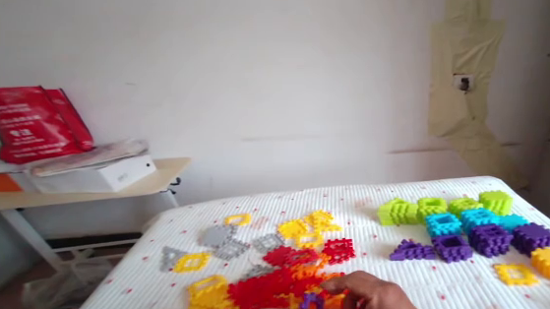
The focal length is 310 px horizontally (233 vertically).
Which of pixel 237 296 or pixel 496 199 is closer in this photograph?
pixel 237 296

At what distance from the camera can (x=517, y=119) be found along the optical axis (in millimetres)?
1183

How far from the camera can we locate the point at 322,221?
624 millimetres

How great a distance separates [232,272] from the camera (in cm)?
54.0

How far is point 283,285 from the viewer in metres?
0.456

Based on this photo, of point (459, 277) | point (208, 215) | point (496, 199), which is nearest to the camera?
point (459, 277)

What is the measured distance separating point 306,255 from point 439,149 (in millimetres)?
1149

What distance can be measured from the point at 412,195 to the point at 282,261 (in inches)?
14.19

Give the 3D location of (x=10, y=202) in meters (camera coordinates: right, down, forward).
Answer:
(-0.987, 0.261, 1.506)

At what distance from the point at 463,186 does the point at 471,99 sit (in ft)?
2.549

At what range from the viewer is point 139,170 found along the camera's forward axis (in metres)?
1.348

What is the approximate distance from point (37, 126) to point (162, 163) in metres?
0.424

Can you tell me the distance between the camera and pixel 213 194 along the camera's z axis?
1.679 meters

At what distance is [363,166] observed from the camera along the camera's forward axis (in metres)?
1.494

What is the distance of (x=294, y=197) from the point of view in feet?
2.575

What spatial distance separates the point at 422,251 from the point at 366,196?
0.263 meters

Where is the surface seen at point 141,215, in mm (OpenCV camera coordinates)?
(-657, 425, 1800)

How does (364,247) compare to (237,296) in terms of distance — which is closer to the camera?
(237,296)

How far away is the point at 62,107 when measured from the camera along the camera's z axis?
4.849ft

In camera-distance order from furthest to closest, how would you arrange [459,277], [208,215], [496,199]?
[208,215] → [496,199] → [459,277]

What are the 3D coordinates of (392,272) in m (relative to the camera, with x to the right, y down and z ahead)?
(0.181, 0.250, 0.446)

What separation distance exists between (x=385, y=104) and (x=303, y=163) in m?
0.548
